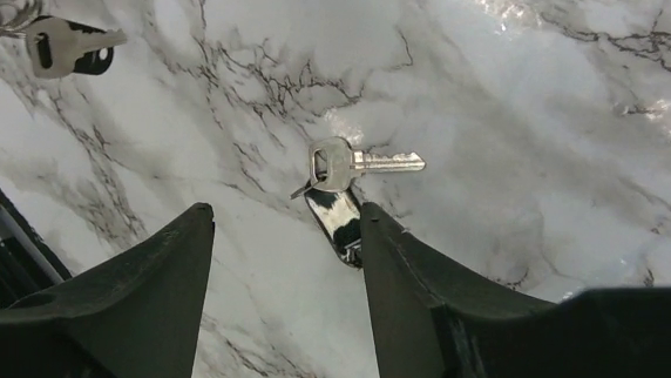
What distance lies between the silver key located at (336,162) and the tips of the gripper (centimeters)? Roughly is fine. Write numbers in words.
seven centimetres
